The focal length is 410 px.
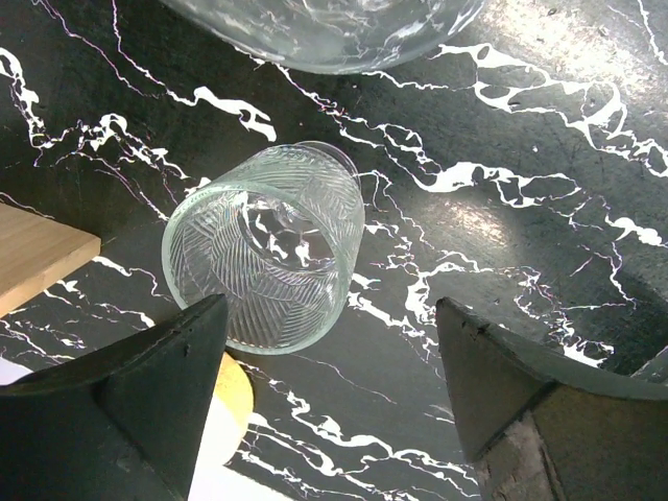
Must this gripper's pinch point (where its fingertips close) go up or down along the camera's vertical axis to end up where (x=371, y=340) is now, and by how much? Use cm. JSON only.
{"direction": "down", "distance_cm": 4.1}

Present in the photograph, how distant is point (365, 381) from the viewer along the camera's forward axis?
30.1 cm

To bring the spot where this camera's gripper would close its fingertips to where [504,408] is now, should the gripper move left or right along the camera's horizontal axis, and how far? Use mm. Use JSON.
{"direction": "right", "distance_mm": 39}

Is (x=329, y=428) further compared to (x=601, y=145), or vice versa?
(x=329, y=428)

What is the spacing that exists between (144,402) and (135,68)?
0.701ft

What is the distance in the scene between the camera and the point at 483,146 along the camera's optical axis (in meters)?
0.220

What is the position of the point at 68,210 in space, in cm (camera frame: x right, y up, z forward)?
(-18.3, 3.0, 27.6)

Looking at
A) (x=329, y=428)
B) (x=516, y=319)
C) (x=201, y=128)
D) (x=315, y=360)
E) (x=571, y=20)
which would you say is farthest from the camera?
(x=329, y=428)

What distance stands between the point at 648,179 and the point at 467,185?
0.094 m

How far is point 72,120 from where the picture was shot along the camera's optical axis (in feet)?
0.815

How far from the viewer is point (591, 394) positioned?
0.062m

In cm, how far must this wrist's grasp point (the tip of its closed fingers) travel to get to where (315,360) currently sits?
16.1

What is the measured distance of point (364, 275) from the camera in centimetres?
26.4

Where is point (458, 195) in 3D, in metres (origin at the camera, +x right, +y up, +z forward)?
(0.071, 0.034, 0.233)

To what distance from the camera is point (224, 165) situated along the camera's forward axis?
0.246 metres

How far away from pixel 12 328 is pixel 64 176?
15.7 centimetres

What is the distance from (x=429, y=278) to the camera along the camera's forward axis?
25.8cm

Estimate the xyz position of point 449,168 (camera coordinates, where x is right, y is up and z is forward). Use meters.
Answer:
(0.064, 0.048, 0.228)

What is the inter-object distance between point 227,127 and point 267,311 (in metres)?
0.119

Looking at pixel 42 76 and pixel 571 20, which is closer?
pixel 571 20

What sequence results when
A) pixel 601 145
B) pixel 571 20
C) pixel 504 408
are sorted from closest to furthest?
pixel 504 408
pixel 571 20
pixel 601 145

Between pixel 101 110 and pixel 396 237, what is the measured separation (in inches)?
7.63

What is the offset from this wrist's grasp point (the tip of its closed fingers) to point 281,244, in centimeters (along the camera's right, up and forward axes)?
(-3.3, 2.5, 11.4)

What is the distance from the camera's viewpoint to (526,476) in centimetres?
8.0

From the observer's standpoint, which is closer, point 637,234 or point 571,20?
point 571,20

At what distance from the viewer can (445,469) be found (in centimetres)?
32.6

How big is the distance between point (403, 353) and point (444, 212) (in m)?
0.106
